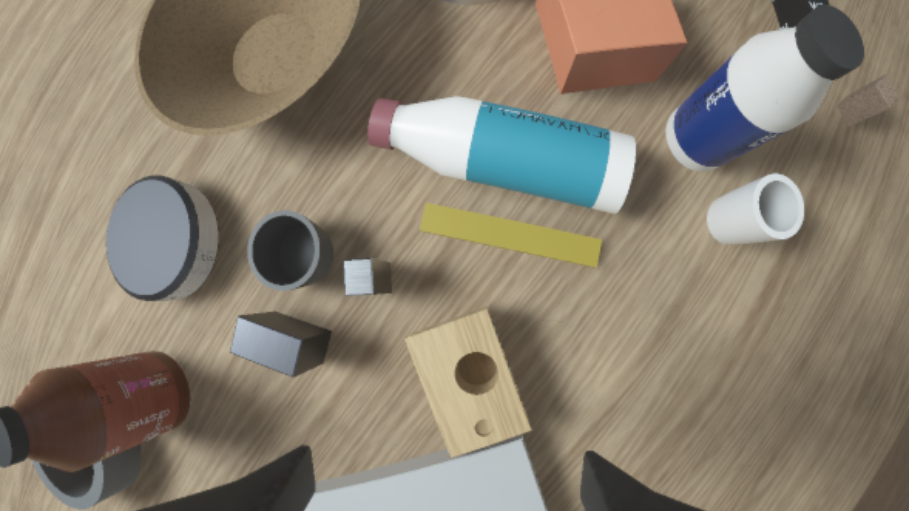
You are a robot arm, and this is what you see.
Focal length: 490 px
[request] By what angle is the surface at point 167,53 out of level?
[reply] 54°.
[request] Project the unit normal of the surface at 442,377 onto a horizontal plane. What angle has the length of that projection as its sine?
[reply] 0°.
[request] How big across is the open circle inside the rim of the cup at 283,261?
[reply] 4.0 centimeters.
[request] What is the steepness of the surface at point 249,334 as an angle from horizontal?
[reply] 0°.
